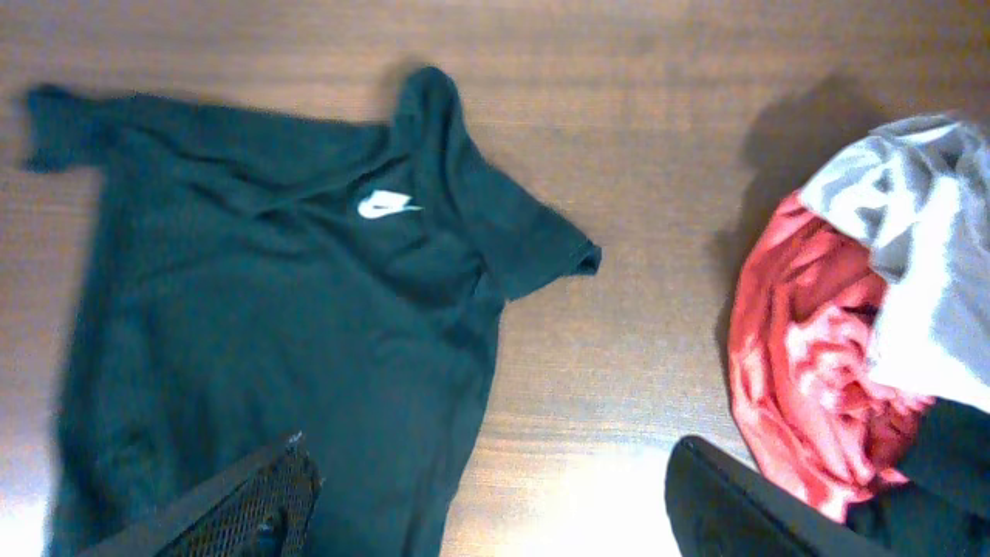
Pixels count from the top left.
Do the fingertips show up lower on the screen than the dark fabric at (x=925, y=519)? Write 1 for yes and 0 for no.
0
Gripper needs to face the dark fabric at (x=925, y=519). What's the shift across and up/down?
0.302 metres to the right, 0.226 metres down
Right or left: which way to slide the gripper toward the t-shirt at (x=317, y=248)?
left
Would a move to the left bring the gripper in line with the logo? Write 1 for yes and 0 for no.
1
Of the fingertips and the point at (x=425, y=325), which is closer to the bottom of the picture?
the fingertips
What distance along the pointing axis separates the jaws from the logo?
0.340 metres
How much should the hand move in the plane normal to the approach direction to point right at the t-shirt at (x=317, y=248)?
0.148 metres to the left, 0.083 metres down
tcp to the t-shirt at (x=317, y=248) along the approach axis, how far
0.323 metres
